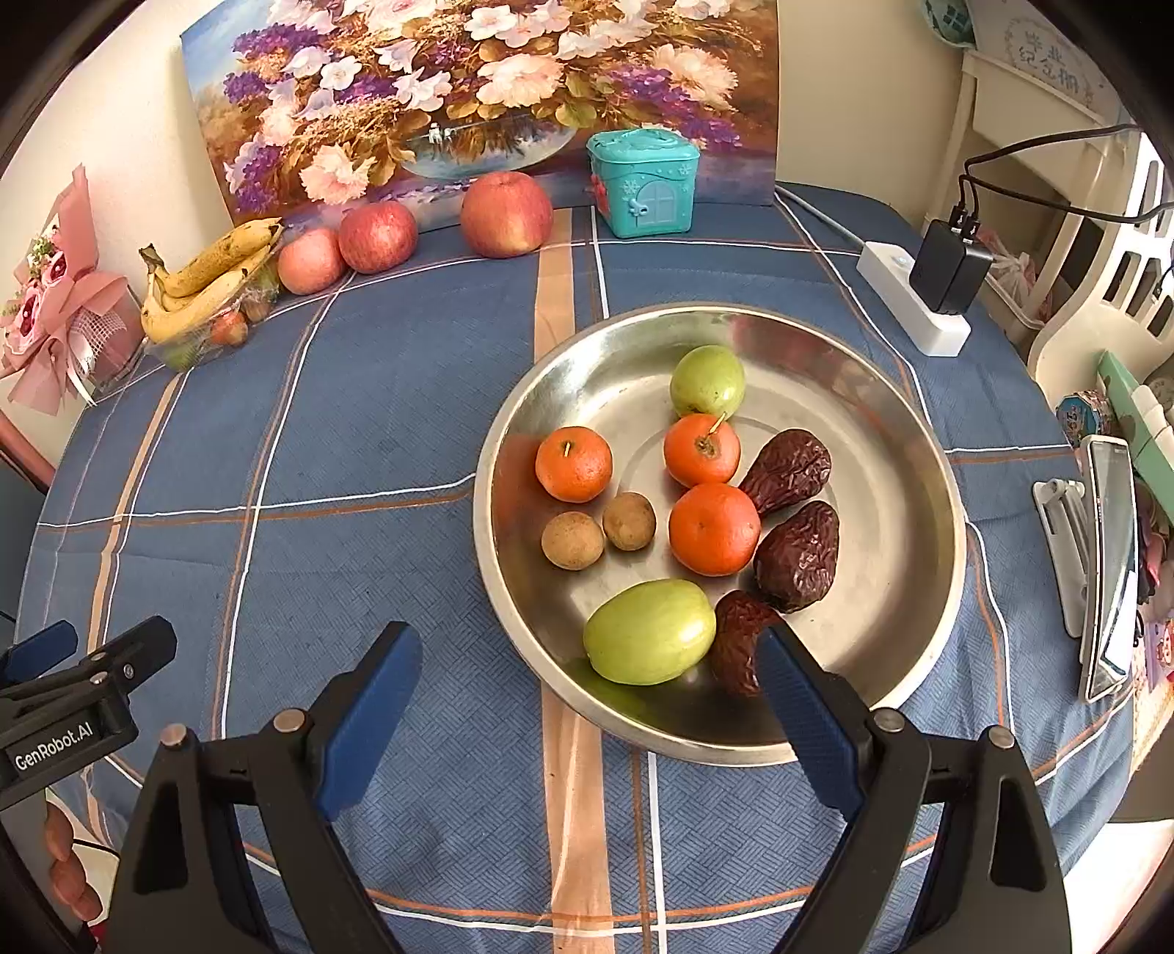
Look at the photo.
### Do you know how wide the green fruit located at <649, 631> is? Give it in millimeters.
50

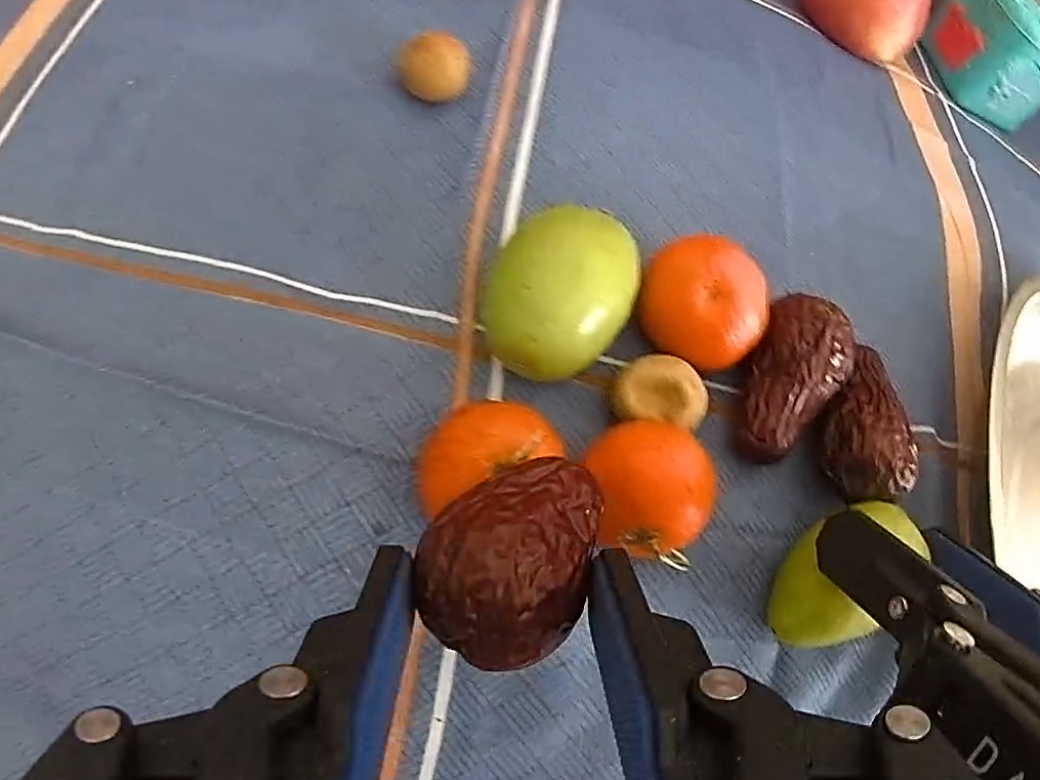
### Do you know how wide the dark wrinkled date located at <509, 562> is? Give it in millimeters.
42

